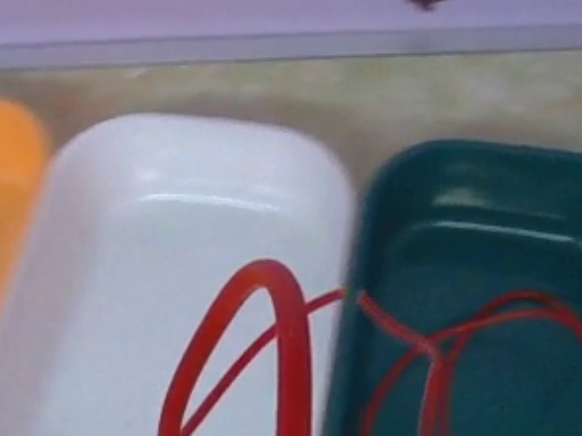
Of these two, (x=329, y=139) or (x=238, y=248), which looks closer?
(x=238, y=248)

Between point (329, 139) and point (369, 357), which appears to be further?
point (329, 139)

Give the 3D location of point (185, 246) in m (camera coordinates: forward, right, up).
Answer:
(0.454, -0.063, -0.017)

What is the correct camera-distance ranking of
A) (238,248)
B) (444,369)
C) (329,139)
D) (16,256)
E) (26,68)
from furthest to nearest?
(26,68)
(329,139)
(238,248)
(444,369)
(16,256)

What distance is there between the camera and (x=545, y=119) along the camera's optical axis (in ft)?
1.644

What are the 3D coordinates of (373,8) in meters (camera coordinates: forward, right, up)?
(0.553, 0.058, 0.147)

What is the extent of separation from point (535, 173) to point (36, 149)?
0.275m

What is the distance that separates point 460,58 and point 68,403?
0.337m

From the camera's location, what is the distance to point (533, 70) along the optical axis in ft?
1.720

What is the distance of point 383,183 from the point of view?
40.2 cm

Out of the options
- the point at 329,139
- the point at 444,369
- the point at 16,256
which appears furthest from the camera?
the point at 329,139

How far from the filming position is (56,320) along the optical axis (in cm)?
41.9

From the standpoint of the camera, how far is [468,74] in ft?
1.719

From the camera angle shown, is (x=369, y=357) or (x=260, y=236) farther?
(x=260, y=236)

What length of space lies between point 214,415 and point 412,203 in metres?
0.160

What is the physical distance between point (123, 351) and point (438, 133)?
9.39 inches

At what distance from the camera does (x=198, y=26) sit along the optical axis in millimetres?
562

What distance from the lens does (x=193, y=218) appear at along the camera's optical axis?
0.463 metres

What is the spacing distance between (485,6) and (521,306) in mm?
233

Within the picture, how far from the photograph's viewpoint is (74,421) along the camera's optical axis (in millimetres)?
400

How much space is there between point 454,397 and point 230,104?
0.787 feet

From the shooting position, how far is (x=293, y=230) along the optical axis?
0.453m

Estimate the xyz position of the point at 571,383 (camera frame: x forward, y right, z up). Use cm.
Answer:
(40.5, 14.7, -8.7)
